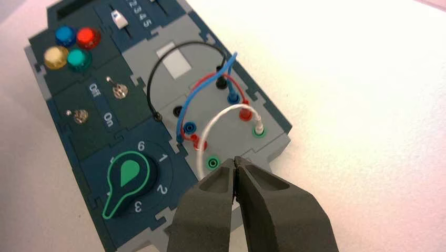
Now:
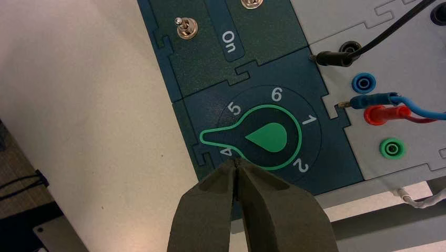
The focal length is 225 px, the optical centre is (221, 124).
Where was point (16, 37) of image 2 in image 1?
out of view
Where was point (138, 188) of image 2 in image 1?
out of view
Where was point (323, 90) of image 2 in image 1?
[168, 137]
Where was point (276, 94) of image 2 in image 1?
[140, 146]
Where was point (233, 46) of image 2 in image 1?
[111, 122]
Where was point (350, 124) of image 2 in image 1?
[187, 154]
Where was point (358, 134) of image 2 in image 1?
[193, 159]
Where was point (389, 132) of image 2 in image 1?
[210, 153]
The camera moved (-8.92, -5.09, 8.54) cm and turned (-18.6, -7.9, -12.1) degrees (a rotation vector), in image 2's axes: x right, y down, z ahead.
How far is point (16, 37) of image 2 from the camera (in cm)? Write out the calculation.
Same point in image 1: out of view, so can't triangulate
Estimated depth: about 30.3 cm
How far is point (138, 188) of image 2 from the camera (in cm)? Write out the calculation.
Same point in image 1: out of view, so can't triangulate
Estimated depth: about 25.5 cm
